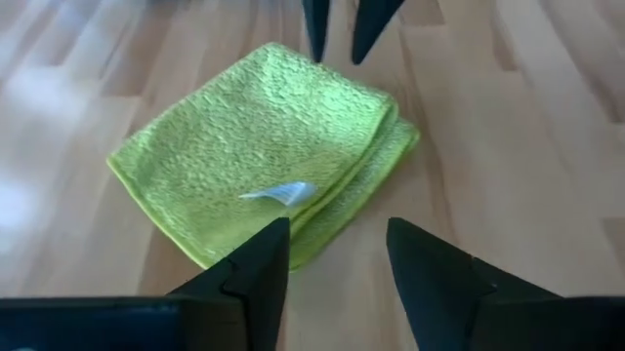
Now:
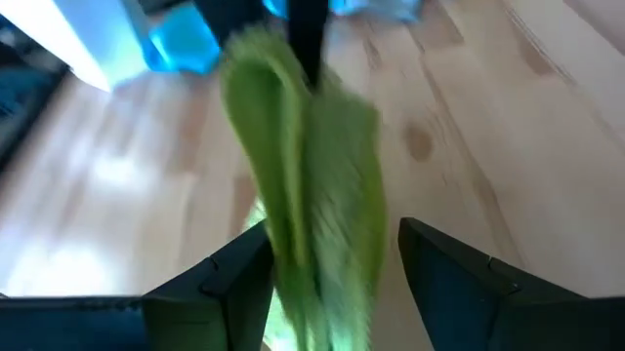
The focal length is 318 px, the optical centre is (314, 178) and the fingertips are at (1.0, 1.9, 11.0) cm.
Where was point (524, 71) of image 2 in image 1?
[491, 64]
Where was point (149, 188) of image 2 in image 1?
[85, 108]
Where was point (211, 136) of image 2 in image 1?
[166, 64]
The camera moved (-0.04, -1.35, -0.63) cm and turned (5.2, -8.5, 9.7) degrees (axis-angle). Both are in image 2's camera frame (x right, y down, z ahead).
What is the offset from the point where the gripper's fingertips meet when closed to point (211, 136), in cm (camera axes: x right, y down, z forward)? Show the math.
Same point in image 1: (166, 64)
Lens distortion: small
Without the rotation = (166, 64) rotated by (-5.2, 8.5, -9.7) degrees = (210, 121)
Shift in y = 121 - 136 = -15 px
Pixels from centre = 121 - 178 = -57 px
Depth = (focal length * move down - pixels from centre * move ahead) / shift = (318 * (-1.35) - (-57) * (-0.63)) / (-15) = (-429.3 - 35.91) / (-15) = -465.21 / (-15) = 31.0 cm
Right of the camera = (x - centre x) * depth / focal length = (211 - 314) * 31.0 / 318 = -10.0 cm
Down from the camera = (y - centre y) * depth / focal length = (136 - 178) * 31.0 / 318 = -4.1 cm
Offset = (right, down, depth) - fingertips = (-10.0, -4.1, 31.0) - (1.0, 1.9, 11.0) = (-11.0, -6.0, 20.0) cm
Between the fingers? no
